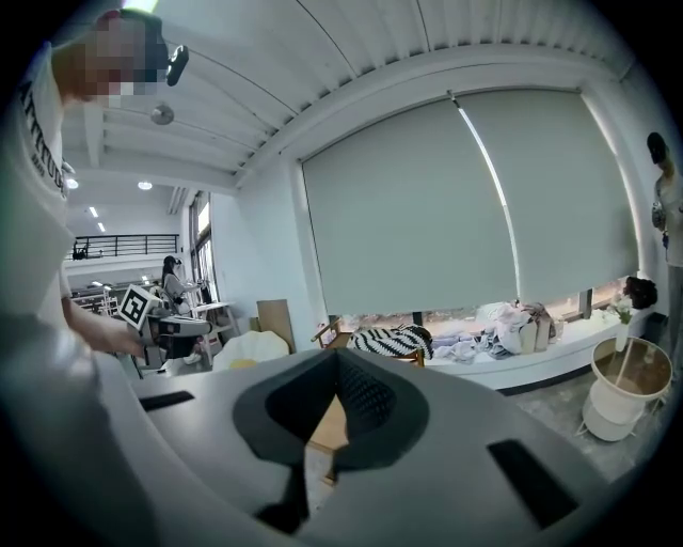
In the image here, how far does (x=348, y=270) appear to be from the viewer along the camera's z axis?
154.0 cm

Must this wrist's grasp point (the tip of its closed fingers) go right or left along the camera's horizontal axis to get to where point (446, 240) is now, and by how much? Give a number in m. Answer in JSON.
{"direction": "right", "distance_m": 0.812}

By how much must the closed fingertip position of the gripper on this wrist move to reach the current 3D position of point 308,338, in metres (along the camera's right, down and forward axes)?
(-0.325, 0.631, 1.515)

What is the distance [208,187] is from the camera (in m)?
1.768

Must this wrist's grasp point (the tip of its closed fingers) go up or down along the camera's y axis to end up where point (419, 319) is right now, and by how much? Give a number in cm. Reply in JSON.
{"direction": "down", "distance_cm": 34.7}

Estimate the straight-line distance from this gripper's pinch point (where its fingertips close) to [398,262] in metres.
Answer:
1.295

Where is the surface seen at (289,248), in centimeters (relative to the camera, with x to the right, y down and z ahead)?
(-52.7, -25.5, 163.0)

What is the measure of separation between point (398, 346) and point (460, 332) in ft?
2.436

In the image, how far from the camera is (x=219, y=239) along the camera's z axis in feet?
8.631

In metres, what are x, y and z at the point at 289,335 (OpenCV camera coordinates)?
(-0.586, 0.726, 1.759)

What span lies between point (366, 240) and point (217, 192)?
7.764 ft

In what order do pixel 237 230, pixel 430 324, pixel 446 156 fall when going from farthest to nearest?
pixel 237 230 → pixel 430 324 → pixel 446 156

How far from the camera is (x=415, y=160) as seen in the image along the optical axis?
112.4 cm

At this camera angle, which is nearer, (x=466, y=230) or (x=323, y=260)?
(x=466, y=230)

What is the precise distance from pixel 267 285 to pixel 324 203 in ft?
3.904

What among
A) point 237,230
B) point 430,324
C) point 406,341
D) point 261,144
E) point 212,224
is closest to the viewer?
point 406,341

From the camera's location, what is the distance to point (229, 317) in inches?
78.94

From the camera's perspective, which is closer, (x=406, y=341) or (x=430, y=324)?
(x=406, y=341)

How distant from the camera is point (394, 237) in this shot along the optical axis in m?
1.294

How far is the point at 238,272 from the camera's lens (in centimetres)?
229.0

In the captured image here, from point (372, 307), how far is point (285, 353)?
1080mm

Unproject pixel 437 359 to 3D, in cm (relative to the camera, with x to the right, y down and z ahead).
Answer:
(74.1, 66.5, 105.5)

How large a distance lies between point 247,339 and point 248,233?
4.597 feet

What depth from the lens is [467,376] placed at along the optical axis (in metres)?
0.890

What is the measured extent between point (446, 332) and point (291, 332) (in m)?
1.572

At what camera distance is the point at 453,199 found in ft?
3.377
